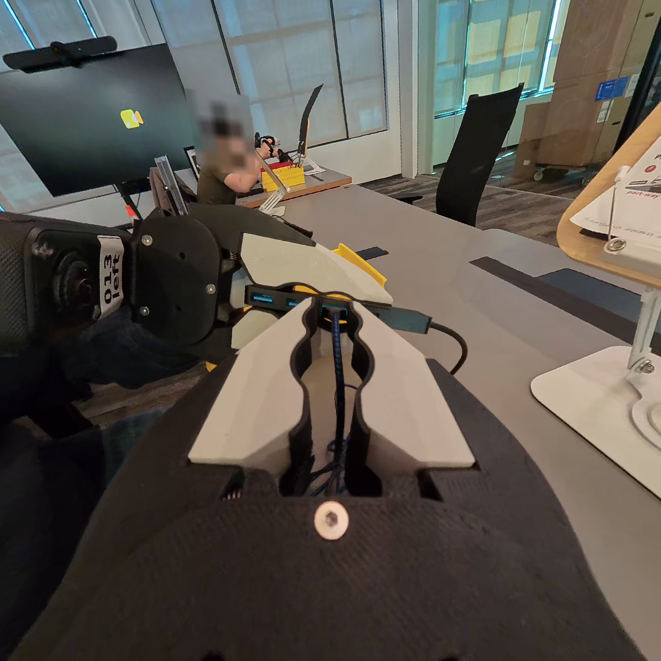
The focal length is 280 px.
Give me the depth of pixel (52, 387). about 30.5 cm
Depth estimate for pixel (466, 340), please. about 43.1 cm
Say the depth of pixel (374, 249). about 81.0 cm
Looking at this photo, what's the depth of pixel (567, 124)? about 281.3 cm
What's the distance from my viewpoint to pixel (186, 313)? about 16.1 cm
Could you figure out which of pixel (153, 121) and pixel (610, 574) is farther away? pixel (153, 121)
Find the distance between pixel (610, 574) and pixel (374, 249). about 73.9 cm
